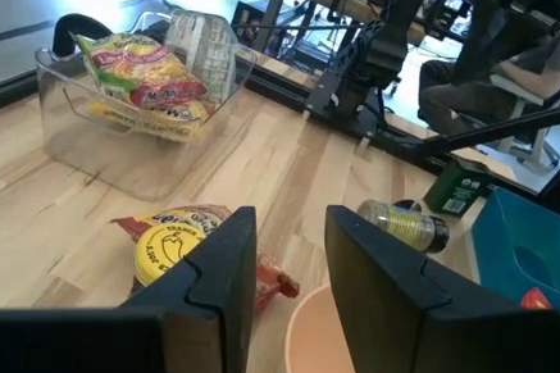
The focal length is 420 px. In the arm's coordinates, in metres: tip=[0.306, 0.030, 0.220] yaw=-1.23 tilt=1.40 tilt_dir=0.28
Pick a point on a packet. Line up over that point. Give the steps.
Packet: at (141, 73)
Where the gripper would land: below the image
Gap right in the image ~ -0.107 m
Gap up in the image ~ 0.351 m
Image right, in the arm's axes = (cos(yaw), sin(yaw)) = (cos(-1.23), sin(-1.23)) = (0.334, -0.942)
Image up, in the arm's axes = (-sin(yaw), cos(yaw)) = (0.942, 0.334)
Move = gap right * image right + gap up * image up = -0.107 * (0.334, -0.942) + 0.351 * (0.942, 0.334) = (0.295, 0.218) m
New position = tip + move = (0.306, 0.030) + (0.295, 0.218) = (0.601, 0.248) m
Length of the move = sqrt(0.295**2 + 0.218**2) = 0.367 m
Lined up to begin with (within 0.02 m)? 0.367 >= 0.02, so no
